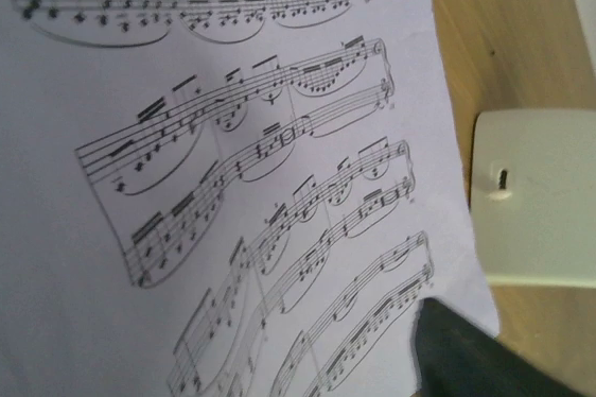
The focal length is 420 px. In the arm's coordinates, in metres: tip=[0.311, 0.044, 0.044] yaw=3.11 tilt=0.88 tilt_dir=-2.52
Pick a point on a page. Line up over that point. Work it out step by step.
Page: at (205, 209)
Where the gripper would land: (201, 299)
Gap right in the image ≈ 0.001 m
Gap up in the image ≈ 0.026 m
Image right, in the arm's axes = (cos(yaw), sin(yaw)) = (cos(3.11), sin(3.11)) = (-1.000, 0.032)
Image up, in the arm's axes = (-sin(yaw), cos(yaw)) = (-0.032, -1.000)
Move = gap right * image right + gap up * image up = 0.001 * (-1.000, 0.032) + 0.026 * (-0.032, -1.000) = (-0.002, -0.026) m
Goal = tip + move = (0.311, 0.044) + (-0.002, -0.026) = (0.309, 0.018) m
Distance to move = sqrt((-0.002)^2 + (-0.026)^2) = 0.026 m
Lined up before moving (within 0.02 m)? 0.026 >= 0.02, so no
